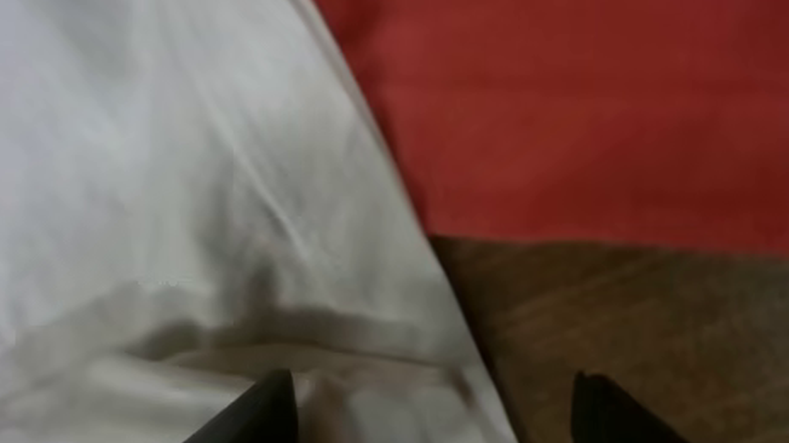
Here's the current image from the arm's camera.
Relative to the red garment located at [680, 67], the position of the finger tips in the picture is lower.
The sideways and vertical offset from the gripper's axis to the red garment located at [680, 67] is 0.045 meters right and 0.049 meters up.
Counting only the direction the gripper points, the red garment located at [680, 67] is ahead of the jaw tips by 0.035 meters.
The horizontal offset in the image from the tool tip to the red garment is 0.045 meters right.
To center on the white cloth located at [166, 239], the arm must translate left.
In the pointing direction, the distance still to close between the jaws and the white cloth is 0.040 meters.
